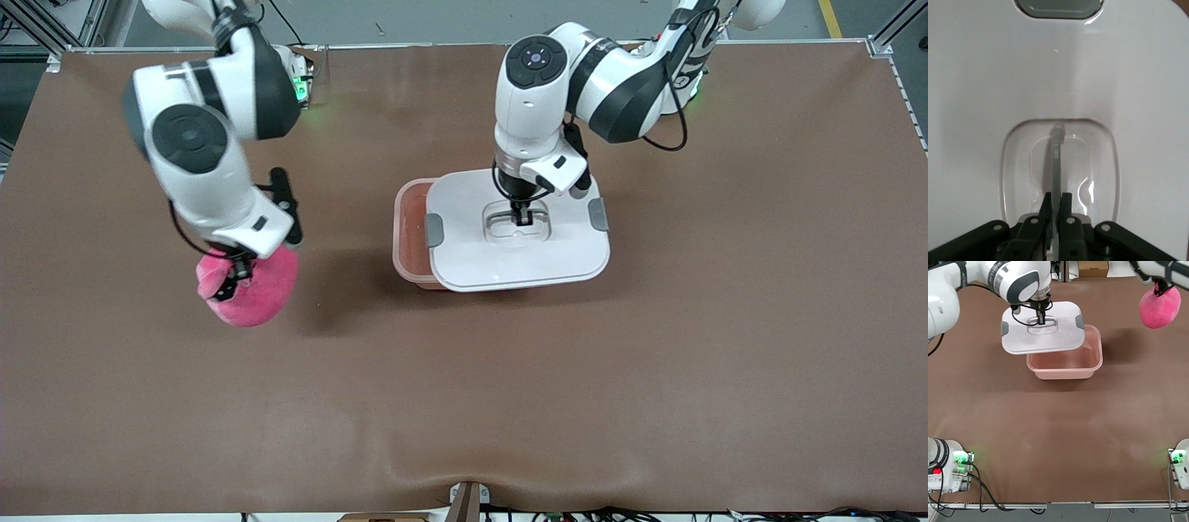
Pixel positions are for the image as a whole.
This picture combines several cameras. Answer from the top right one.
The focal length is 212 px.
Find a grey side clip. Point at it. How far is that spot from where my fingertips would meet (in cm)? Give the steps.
Where the fingertips would meet: pixel (1057, 212), depth ≈ 16.4 cm
Grey side clip: pixel (1058, 8), depth ≈ 14.2 cm
Forward = object depth - fingertip depth = 14.2 - 16.4 = -2.2 cm
Right of the fingertips ≈ 0.2 cm
Down from the fingertips ≈ -14.6 cm
Straight-line distance = sqrt(forward^2 + right^2 + down^2) = sqrt((-2.2)^2 + 0.2^2 + (-14.6)^2) = 14.8 cm
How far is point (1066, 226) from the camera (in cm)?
11.2
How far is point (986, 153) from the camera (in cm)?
15.5
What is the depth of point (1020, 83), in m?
0.15
